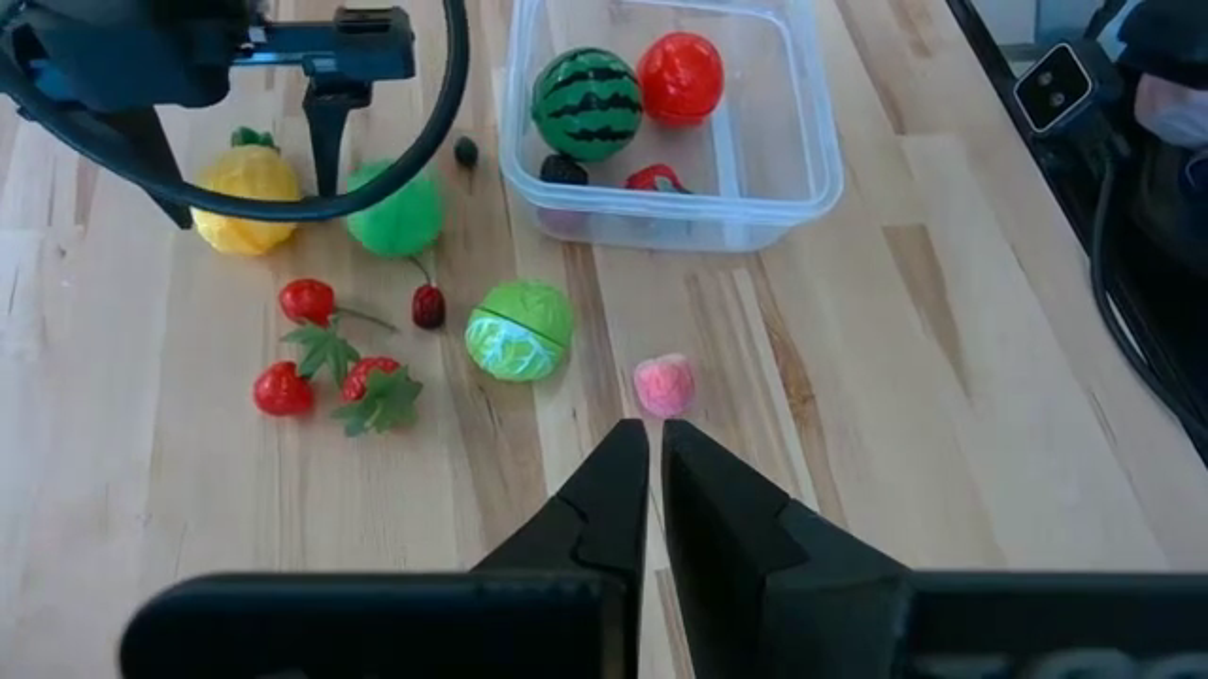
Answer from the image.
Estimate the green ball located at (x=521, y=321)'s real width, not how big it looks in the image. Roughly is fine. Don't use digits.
Fifty-one millimetres
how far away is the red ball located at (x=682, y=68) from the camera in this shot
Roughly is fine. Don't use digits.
Three hundred forty-nine millimetres
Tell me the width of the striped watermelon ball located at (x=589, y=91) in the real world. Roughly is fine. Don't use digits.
Sixty millimetres
